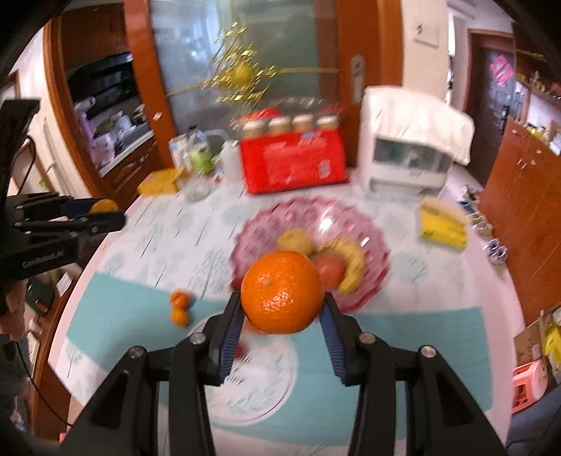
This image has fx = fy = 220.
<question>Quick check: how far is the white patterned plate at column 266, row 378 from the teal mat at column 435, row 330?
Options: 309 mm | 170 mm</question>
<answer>309 mm</answer>
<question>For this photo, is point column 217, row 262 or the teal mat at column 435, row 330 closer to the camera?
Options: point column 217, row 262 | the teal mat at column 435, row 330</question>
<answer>the teal mat at column 435, row 330</answer>
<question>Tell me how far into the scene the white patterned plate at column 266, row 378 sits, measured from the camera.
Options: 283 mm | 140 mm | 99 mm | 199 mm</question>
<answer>283 mm</answer>
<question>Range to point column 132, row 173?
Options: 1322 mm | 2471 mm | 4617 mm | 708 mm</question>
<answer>1322 mm</answer>
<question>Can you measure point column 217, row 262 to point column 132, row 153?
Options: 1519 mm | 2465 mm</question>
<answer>1519 mm</answer>
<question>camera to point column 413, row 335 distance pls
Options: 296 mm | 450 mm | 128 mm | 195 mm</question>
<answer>296 mm</answer>
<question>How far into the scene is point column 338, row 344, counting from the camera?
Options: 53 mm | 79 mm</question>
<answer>79 mm</answer>
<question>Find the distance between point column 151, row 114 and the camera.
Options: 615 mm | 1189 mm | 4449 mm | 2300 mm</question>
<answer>615 mm</answer>
